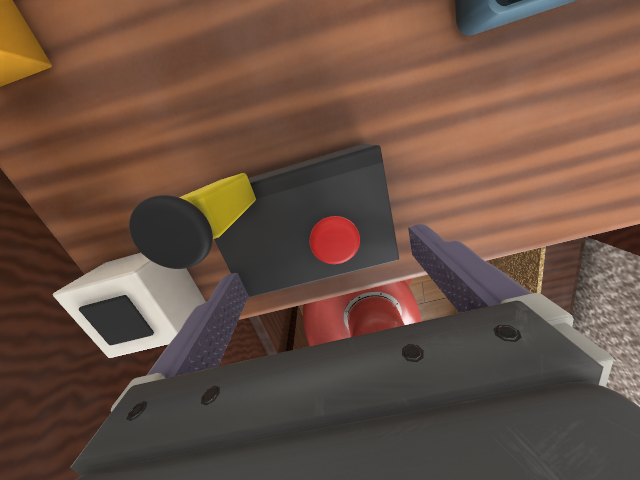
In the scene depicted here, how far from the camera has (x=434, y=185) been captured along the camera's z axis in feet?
0.645

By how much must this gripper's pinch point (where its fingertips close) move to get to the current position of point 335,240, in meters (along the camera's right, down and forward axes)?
(0.006, -0.015, -0.025)

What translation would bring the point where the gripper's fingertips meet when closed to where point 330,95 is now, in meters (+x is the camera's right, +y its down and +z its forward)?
(0.005, -0.119, 0.018)

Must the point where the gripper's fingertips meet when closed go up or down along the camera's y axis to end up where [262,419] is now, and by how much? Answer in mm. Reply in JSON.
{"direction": "down", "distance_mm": 23}

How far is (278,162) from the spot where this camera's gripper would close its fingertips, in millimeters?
92

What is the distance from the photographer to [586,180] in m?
0.197

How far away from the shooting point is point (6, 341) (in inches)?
8.61

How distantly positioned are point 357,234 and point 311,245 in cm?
2.6

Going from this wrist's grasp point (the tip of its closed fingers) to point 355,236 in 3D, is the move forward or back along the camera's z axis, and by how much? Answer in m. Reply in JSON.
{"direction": "back", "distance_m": 0.026}

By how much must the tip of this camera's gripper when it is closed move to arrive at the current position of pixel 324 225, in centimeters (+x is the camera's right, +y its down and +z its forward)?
(0.0, -2.3, -2.8)

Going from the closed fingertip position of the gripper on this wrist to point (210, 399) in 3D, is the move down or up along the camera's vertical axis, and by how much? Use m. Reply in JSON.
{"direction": "down", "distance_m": 0.024}

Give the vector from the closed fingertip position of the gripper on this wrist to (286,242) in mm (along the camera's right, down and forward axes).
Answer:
(-25, -13, 9)

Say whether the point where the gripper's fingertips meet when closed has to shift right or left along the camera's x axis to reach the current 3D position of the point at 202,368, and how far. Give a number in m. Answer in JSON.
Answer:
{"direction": "left", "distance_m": 0.052}

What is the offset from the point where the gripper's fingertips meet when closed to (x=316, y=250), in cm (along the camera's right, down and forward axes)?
(-0.4, -0.9, -2.3)

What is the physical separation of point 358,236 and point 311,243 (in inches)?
1.02

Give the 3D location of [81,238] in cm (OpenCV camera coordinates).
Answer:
(-21.4, -0.1, 21.1)

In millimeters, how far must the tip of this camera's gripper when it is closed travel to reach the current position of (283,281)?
39

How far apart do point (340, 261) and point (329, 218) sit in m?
0.025

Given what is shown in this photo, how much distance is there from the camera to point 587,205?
0.205 metres

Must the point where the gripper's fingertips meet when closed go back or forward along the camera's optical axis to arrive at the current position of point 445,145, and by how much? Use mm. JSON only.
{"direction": "forward", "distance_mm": 32}
